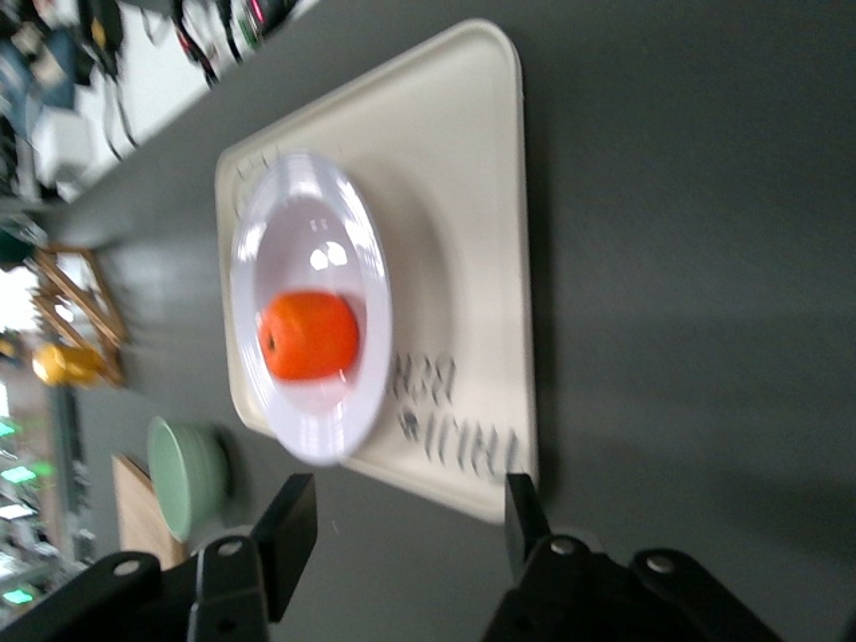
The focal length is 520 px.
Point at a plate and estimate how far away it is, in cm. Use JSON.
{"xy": [304, 234], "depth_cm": 42.3}
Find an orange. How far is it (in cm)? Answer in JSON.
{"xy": [308, 331], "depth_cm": 34.0}
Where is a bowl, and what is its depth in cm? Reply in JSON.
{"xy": [189, 468], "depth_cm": 54.5}
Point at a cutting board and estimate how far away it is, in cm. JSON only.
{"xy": [143, 531], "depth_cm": 85.4}
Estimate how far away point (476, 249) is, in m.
0.288
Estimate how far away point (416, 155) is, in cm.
31.8
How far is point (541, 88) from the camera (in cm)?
25.4
